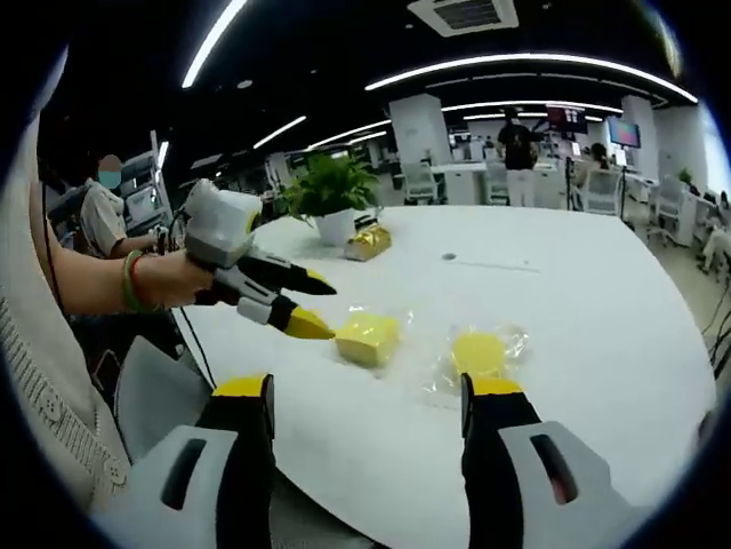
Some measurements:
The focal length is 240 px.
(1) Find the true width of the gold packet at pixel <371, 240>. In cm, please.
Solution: Approx. 8.8 cm
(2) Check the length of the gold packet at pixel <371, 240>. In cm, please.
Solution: Approx. 15.8 cm
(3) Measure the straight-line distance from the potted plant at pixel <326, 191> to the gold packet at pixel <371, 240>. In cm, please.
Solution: Approx. 24.1 cm
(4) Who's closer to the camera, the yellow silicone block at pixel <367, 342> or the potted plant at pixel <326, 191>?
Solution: The yellow silicone block
